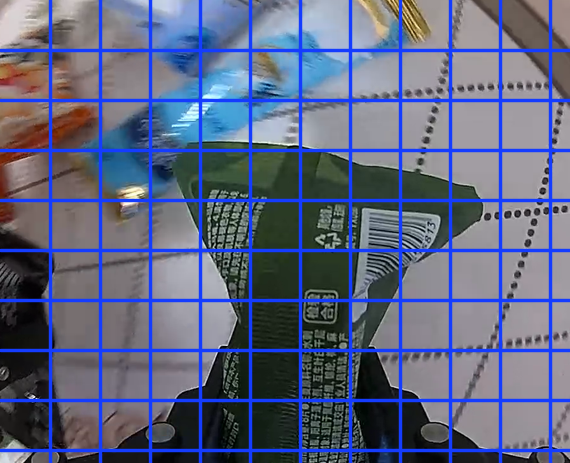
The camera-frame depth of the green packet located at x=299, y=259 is 9.0 centimeters.
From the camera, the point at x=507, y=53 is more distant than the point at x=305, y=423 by 4.3 centimeters.
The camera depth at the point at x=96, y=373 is 18.2 centimeters.
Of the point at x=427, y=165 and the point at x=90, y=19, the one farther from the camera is the point at x=90, y=19.
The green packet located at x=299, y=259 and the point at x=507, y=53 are 12.1 centimeters apart.
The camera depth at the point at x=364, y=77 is 14.2 centimeters.
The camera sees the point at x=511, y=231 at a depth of 13.1 centimeters.
